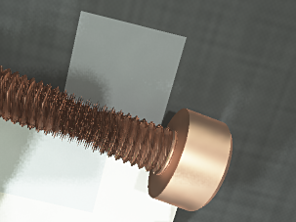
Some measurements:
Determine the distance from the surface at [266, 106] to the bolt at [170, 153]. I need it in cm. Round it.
~6 centimeters
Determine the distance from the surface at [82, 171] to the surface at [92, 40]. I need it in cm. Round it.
~6 centimeters
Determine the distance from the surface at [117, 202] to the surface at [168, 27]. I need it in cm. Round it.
~8 centimeters
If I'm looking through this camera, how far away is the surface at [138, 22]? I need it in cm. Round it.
~15 centimeters
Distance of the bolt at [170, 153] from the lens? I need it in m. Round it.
~0.13 meters
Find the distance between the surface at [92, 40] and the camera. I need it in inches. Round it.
~6 inches
